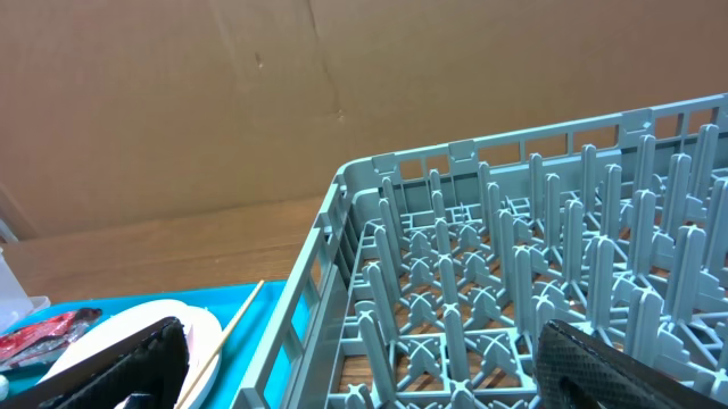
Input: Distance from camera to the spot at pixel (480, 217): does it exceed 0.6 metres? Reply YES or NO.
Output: NO
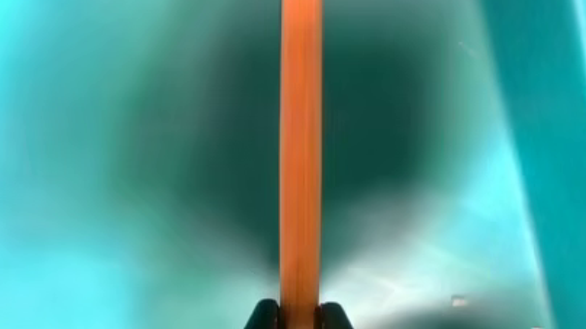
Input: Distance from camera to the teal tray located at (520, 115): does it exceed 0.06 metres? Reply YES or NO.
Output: YES
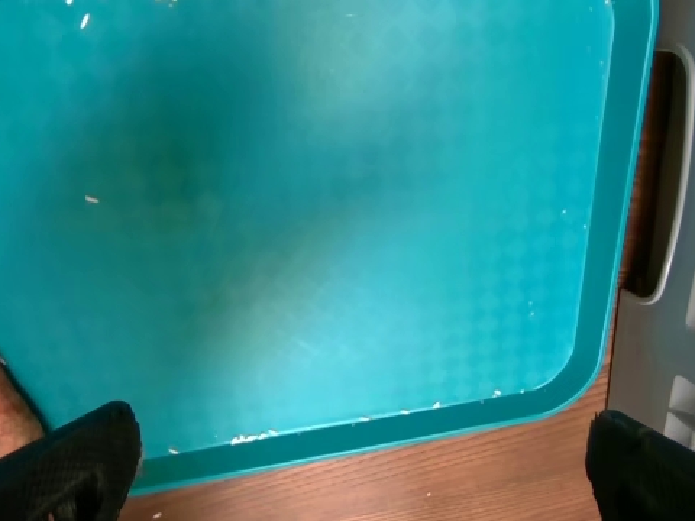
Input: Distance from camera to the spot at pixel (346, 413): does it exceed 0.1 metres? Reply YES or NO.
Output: YES
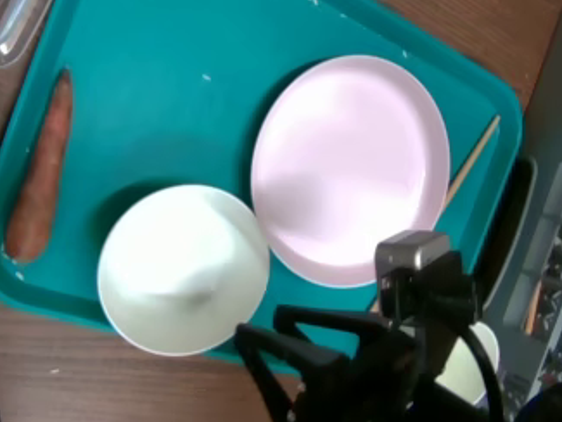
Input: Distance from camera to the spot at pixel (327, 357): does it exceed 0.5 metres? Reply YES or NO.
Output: NO
